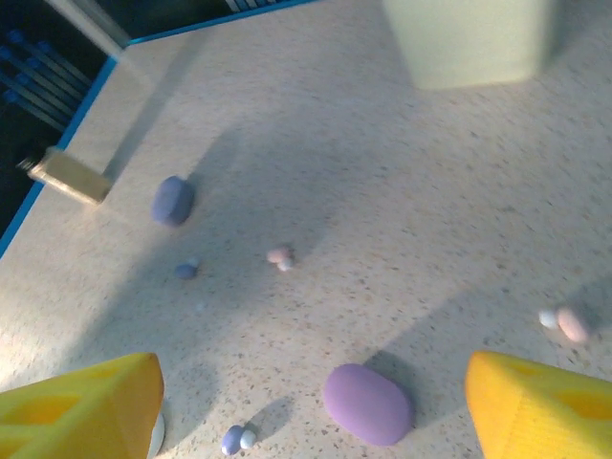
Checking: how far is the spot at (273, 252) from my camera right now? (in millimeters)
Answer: 337 millimeters
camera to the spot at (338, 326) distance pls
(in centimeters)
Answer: 29.4 centimeters
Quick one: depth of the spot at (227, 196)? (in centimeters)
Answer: 41.5 centimeters
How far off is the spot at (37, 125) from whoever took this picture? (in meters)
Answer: 0.679 meters
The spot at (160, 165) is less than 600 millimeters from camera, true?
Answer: yes
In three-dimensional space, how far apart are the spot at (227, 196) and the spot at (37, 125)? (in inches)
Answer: 20.0 inches
